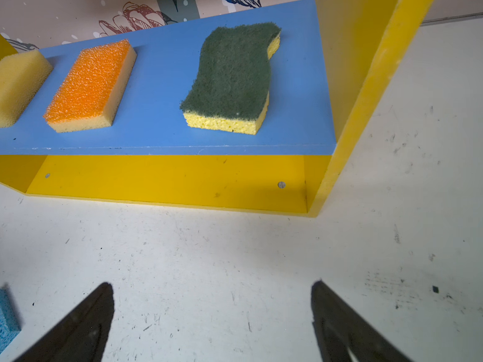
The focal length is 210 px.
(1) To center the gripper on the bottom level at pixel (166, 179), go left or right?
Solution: Looks like left.
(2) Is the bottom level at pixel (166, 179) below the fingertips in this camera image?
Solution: No.
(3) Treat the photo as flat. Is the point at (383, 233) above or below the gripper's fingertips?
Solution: The point at (383, 233) appears above the gripper's fingertips in the photo.
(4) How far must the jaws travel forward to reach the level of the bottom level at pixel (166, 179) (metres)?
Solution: Still 0.234 metres.
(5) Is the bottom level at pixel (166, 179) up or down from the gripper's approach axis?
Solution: The gripper should go down.
